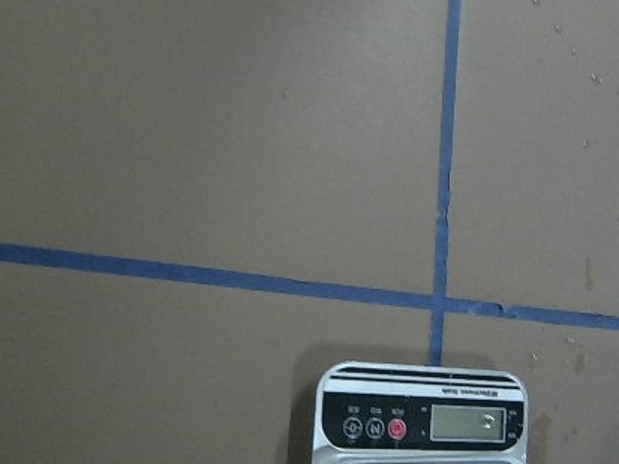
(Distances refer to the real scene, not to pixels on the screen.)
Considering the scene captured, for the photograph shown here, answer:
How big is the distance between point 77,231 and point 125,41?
0.12 m

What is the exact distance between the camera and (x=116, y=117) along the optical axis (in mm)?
416

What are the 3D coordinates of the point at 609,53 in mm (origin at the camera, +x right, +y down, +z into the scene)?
(234, -140, 534)

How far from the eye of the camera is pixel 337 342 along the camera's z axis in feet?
1.44

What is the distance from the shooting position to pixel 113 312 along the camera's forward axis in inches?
15.84

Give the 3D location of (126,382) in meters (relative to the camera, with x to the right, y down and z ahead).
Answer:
(-0.103, 0.085, 0.400)

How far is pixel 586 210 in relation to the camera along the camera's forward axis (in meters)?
0.51

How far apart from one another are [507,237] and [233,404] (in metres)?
0.22

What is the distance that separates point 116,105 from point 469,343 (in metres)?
0.27

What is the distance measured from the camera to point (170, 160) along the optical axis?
42.3 cm

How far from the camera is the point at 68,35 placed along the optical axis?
41.4 cm

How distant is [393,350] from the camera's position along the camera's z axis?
450mm

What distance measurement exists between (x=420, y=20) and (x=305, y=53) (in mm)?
90

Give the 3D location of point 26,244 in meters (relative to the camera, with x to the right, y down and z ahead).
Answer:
(-0.154, 0.007, 0.394)

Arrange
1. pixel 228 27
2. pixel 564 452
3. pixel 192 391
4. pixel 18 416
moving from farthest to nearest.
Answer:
pixel 564 452 → pixel 228 27 → pixel 192 391 → pixel 18 416

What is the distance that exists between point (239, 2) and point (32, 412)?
0.27 meters

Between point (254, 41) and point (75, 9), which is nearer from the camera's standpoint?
point (75, 9)

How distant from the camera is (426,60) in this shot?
1.585 ft

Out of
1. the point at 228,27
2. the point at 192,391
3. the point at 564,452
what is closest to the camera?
the point at 192,391

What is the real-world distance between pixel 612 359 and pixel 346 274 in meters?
0.22

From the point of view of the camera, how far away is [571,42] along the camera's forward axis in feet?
1.72

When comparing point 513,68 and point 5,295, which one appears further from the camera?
point 513,68

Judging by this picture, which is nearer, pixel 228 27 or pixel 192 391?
pixel 192 391
